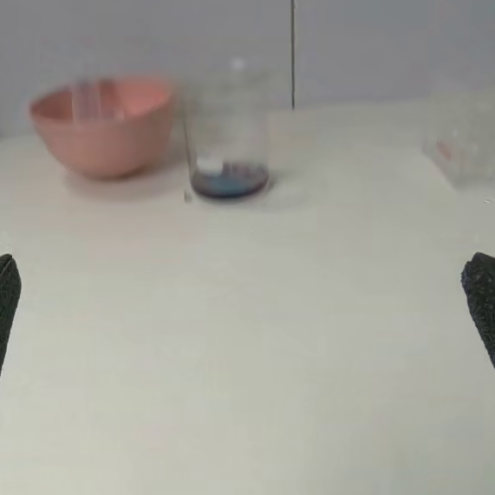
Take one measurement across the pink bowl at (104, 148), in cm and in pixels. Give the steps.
Physical size ≈ 12.6 cm
Edges: (35, 127), (171, 127)
Size in the image = 171 - 35 = 136 px
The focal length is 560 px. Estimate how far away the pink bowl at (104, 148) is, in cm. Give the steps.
Distance from the camera = focal length * physical size / size in the image = 560 * 12.6 / 136 = 51.9 cm
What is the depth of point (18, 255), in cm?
48.3
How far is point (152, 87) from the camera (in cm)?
60.6
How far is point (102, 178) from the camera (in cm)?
58.6
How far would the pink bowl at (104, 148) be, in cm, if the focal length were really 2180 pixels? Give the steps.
Distance from the camera = focal length * physical size / size in the image = 2180 * 12.6 / 136 = 202.0 cm
